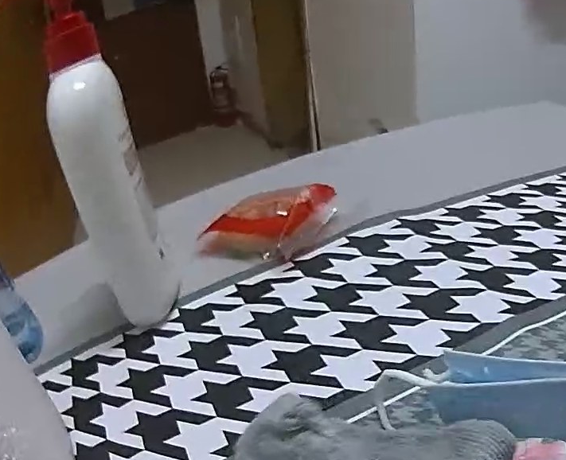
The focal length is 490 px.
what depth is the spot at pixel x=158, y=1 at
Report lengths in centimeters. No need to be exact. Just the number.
329
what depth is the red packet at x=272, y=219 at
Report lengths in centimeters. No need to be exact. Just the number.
30
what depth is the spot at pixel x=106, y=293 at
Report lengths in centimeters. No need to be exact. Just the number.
32
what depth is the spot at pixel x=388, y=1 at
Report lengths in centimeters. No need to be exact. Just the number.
128
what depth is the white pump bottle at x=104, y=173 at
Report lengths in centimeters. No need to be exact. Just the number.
23
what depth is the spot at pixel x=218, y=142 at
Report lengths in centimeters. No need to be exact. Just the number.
334
